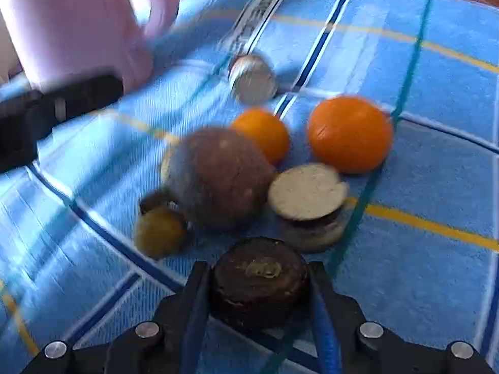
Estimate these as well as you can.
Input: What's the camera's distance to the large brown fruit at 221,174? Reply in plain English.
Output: Seen from the camera, the large brown fruit at 221,174 lies at a depth of 126 millimetres.
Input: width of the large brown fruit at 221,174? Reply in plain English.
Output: In reality, the large brown fruit at 221,174 is 50 millimetres wide.
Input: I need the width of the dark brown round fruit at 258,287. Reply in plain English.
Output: The true width of the dark brown round fruit at 258,287 is 33 millimetres.
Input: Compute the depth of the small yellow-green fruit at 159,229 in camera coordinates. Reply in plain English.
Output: The distance between the lens and the small yellow-green fruit at 159,229 is 129 millimetres.
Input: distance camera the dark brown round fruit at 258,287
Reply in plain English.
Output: As far as I can tell, the dark brown round fruit at 258,287 is 100 millimetres from the camera.
